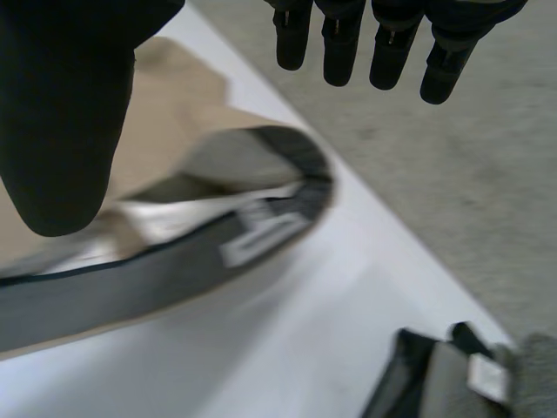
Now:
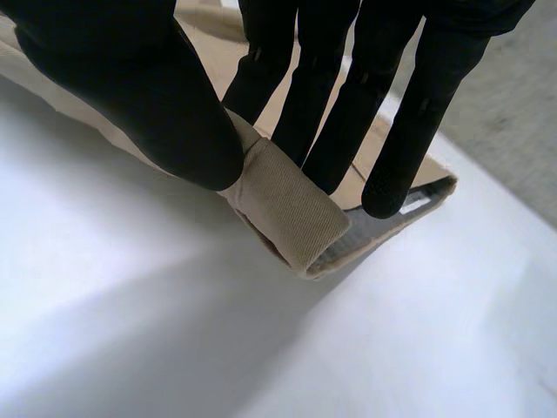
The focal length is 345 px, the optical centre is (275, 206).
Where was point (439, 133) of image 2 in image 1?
[318, 138]
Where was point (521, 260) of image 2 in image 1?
[359, 265]
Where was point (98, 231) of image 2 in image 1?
out of view
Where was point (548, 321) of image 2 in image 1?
[363, 323]
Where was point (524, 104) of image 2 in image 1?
[387, 117]
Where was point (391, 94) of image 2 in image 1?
[277, 96]
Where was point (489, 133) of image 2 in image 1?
[360, 141]
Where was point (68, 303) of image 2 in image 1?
out of view
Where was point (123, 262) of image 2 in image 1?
out of view
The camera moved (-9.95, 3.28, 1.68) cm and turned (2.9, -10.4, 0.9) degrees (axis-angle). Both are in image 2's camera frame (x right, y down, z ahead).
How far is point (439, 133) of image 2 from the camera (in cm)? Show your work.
Same point in image 1: (318, 138)
Lens distortion: small
With the camera's turn undone = (318, 138) rotated by (-2.9, 10.4, -0.9) degrees = (382, 152)
Disparity in x = 382 - 439 = -57 px
Pixels from centre = 382 - 275 = 107 px
Depth = (focal length * move right - pixels from centre * move ahead) / disparity = (345 * (-9.95) - 107 * 1.68) / (-57) = (-3432.75 - 179.76) / (-57) = -3612.51 / (-57) = 63.4 cm
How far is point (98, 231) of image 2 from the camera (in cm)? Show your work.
Same point in image 1: out of view, so can't triangulate
Depth: about 18.7 cm
